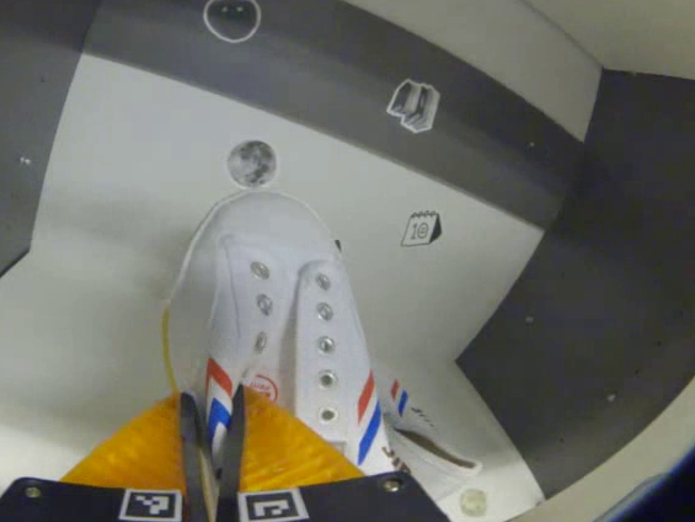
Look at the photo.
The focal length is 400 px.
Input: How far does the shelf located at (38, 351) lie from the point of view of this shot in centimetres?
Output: 20.7 cm.
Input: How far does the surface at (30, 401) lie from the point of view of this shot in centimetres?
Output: 17.0 cm.
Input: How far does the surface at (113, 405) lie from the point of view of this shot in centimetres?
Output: 20.9 cm.
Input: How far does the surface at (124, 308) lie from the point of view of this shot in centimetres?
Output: 30.0 cm.
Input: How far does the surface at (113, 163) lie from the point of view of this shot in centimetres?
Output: 29.5 cm.
